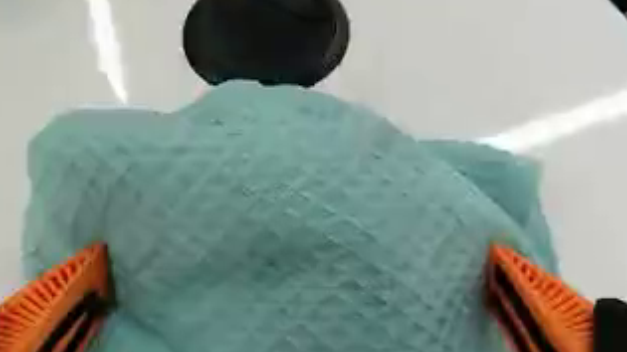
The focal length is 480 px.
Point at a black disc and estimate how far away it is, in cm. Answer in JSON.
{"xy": [267, 26], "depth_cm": 25.9}
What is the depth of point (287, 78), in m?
0.242
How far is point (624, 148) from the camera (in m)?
0.224
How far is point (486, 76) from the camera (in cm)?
24.5
